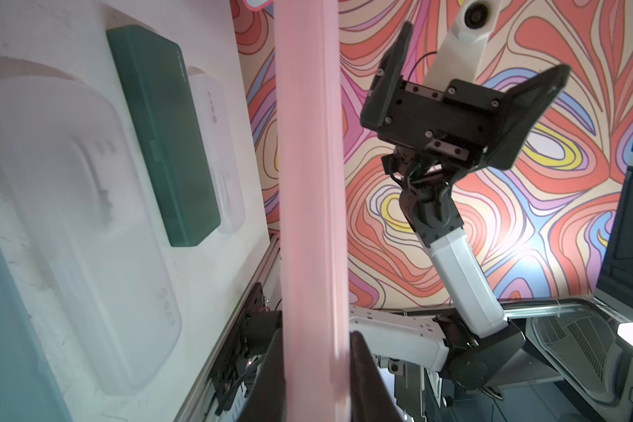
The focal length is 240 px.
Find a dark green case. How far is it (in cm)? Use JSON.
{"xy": [147, 57], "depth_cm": 22.1}
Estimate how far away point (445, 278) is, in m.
0.361
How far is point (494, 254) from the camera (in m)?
0.695
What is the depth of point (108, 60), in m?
0.206
